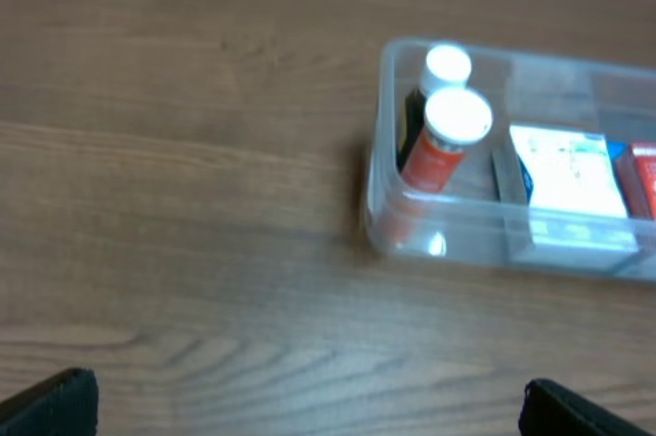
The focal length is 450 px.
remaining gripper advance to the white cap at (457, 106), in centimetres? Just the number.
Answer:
16.3
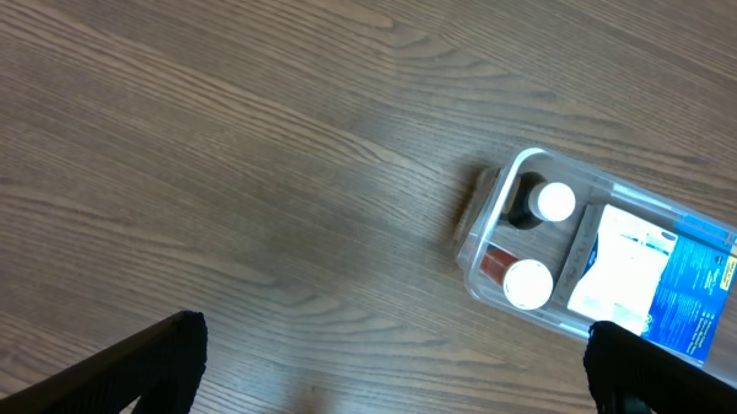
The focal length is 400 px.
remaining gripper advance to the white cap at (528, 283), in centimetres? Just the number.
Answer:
14.7
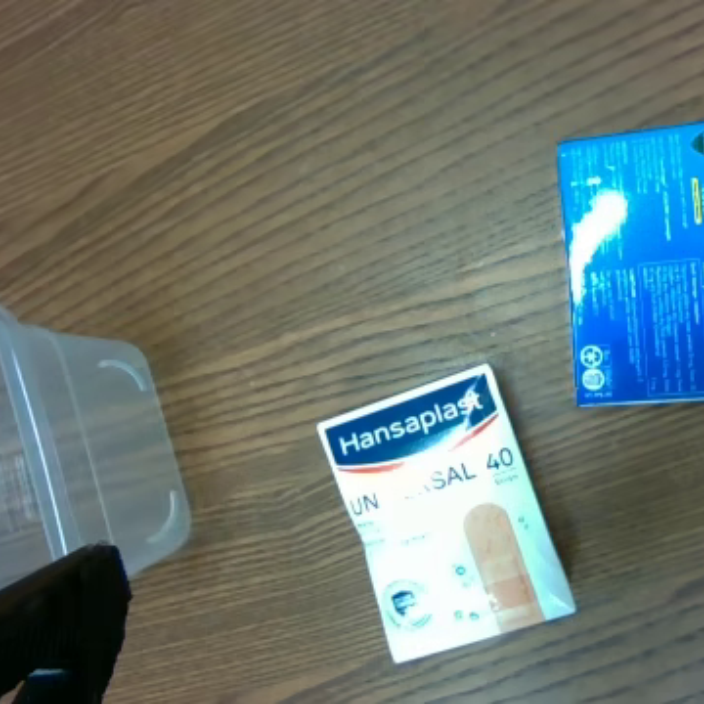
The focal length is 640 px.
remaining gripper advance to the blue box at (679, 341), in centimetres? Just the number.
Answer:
16.2
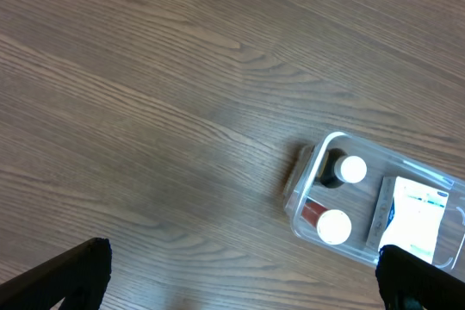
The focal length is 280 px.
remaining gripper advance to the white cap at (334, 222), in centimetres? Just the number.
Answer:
14.6
